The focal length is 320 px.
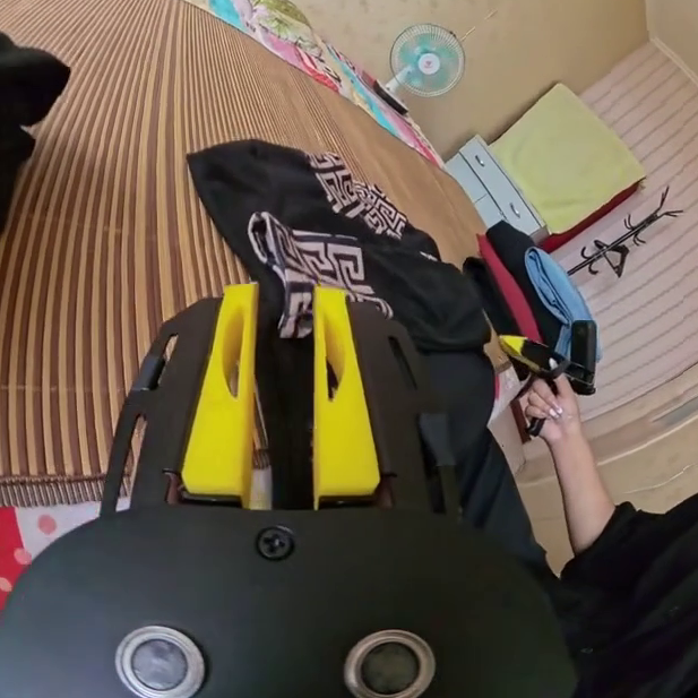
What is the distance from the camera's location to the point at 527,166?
6.316 ft

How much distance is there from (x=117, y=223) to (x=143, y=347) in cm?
8.8

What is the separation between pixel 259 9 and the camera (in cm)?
68.2

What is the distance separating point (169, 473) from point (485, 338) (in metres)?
0.51

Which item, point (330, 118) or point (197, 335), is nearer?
point (197, 335)

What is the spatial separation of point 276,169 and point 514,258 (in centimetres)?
64.7

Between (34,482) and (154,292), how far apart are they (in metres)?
0.13

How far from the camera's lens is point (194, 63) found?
0.29 metres

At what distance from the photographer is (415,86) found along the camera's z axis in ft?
4.09

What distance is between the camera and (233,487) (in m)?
0.06

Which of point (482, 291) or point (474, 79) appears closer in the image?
point (482, 291)

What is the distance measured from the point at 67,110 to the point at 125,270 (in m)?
0.17

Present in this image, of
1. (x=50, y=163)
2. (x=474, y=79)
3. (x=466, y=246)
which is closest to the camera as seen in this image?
(x=50, y=163)

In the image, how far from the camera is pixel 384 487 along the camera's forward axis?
7.0cm

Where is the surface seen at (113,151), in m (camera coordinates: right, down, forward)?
(-0.175, -0.147, 0.165)

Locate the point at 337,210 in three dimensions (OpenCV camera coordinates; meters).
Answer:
(-0.010, -0.164, 0.359)

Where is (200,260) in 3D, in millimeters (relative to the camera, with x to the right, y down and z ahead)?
(-103, -60, 201)

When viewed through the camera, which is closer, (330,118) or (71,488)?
(71,488)

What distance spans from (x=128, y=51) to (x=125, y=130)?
0.18 m

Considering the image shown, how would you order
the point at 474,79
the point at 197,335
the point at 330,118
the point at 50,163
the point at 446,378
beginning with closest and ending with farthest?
1. the point at 197,335
2. the point at 50,163
3. the point at 446,378
4. the point at 330,118
5. the point at 474,79

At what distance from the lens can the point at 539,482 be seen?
1.61 metres

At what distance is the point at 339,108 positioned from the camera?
0.66m

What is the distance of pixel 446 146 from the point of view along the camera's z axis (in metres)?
2.07
